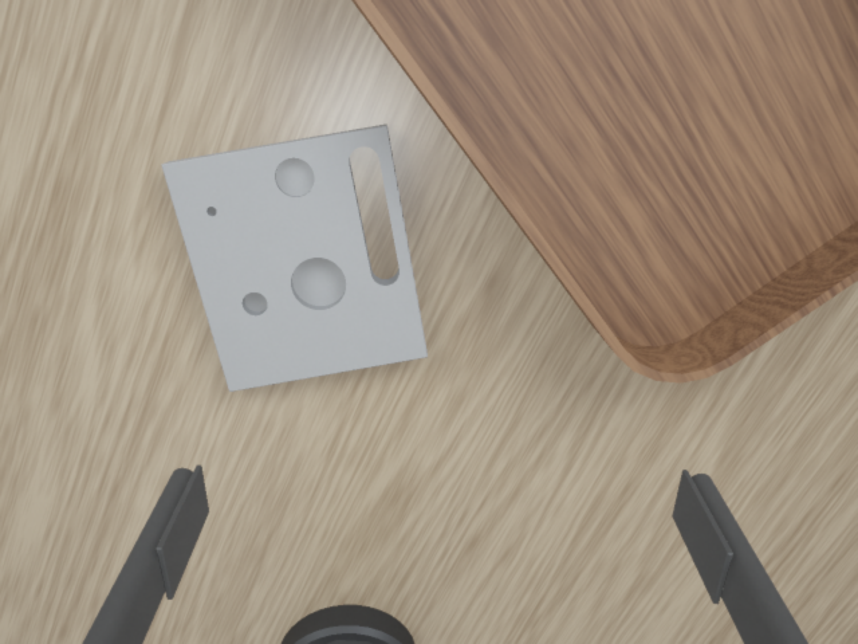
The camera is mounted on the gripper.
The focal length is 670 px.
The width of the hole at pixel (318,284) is 27 mm.
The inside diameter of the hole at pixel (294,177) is 18 mm.
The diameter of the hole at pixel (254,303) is 12 mm.
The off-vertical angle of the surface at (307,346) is 90°.
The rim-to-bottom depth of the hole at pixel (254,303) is 6 mm.
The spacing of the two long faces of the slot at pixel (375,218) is 14 mm.
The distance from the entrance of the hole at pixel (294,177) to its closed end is 3 mm.
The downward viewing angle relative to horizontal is 69°.
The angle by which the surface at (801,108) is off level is 0°.
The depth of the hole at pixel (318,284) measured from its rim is 6 mm.
